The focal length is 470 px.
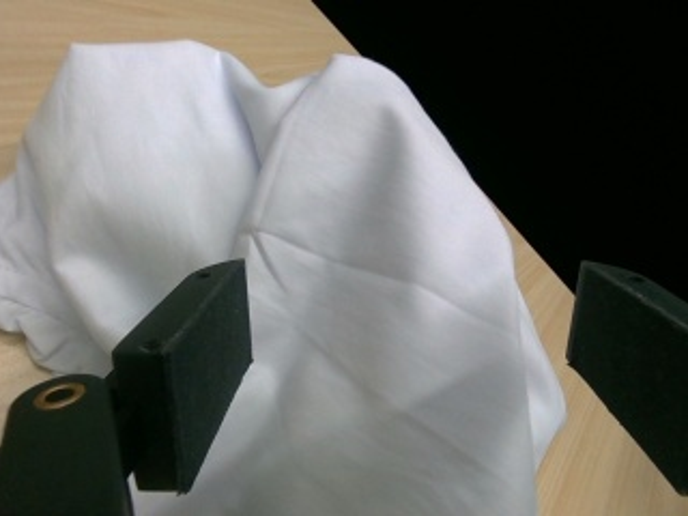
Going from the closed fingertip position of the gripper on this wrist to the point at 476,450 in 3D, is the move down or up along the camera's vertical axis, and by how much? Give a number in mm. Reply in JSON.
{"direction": "down", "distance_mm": 34}

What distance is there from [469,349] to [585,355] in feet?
0.086

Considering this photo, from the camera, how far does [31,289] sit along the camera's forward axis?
153mm

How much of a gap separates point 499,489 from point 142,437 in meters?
0.072

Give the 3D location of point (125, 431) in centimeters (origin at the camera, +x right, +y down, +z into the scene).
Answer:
(-3.0, 2.4, 6.5)

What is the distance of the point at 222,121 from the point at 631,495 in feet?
0.938

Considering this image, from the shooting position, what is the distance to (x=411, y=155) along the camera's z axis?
13.7 cm

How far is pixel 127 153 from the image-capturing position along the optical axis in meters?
0.141

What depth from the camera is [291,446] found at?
0.392 ft

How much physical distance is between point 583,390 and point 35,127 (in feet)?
1.016

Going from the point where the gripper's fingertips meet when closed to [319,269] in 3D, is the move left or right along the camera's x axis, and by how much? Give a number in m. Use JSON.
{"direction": "left", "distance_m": 0.023}

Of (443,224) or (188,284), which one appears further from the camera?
(443,224)

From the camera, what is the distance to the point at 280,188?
0.466ft

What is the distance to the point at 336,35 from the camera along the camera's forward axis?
41.0cm

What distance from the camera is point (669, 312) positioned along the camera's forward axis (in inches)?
2.88

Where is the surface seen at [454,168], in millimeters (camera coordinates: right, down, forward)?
(34, -28, 142)

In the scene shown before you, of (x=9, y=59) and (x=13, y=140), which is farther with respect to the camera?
(x=9, y=59)

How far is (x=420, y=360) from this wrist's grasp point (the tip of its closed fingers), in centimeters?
1.7

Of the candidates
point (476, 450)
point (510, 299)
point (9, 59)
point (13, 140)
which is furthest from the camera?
point (9, 59)

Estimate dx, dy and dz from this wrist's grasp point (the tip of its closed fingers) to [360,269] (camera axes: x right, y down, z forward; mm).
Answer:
(-11, -4, 19)

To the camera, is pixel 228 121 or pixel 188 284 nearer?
pixel 188 284

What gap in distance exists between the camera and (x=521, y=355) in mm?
112

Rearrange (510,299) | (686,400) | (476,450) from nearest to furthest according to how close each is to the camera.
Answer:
(686,400) → (476,450) → (510,299)

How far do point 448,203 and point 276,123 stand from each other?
0.062m

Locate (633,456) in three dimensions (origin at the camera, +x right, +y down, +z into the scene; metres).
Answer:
(0.177, 0.122, 0.273)

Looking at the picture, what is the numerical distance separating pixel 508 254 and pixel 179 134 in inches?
4.20

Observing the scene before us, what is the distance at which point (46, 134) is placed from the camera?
0.141 meters
